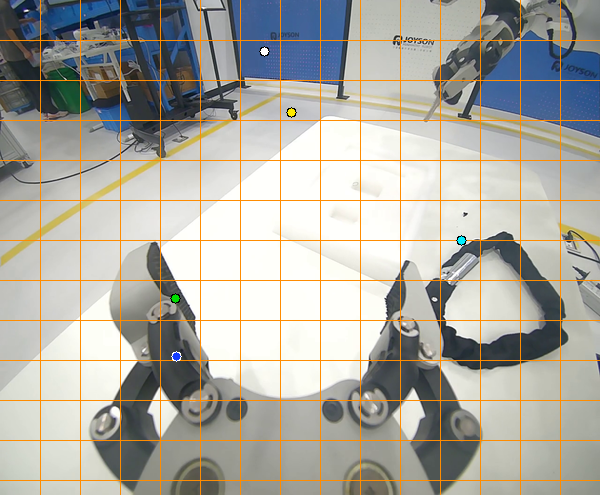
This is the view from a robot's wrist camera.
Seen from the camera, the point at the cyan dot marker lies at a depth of 14.3 inches.
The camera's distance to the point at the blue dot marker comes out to 2.8 inches.
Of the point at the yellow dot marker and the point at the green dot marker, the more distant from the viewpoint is the point at the yellow dot marker.
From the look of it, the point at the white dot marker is 112.0 inches from the camera.
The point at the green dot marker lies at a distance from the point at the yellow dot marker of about 113.8 inches.
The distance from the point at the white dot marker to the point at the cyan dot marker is 144.7 inches.
